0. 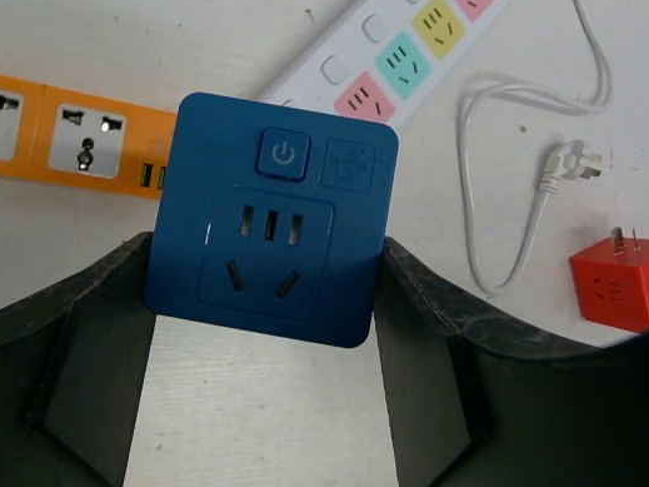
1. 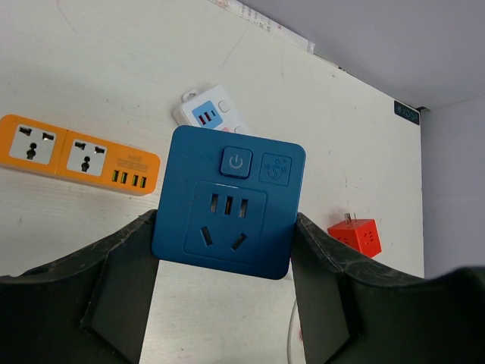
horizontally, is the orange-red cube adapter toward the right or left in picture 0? right
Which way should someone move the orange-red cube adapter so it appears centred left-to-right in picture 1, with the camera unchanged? left
